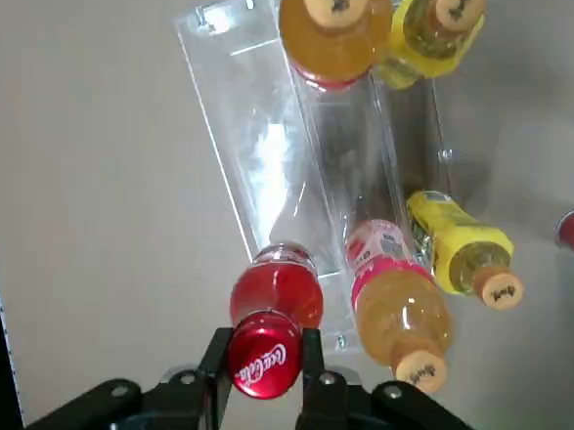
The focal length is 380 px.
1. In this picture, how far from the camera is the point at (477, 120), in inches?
about 17.6 in
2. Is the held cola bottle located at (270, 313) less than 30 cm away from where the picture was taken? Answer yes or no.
yes
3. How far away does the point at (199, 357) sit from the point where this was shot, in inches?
about 22.8 in
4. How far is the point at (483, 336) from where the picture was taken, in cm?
about 51.9 cm
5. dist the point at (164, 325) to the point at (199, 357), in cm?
about 7.3 cm
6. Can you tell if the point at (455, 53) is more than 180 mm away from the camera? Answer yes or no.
yes
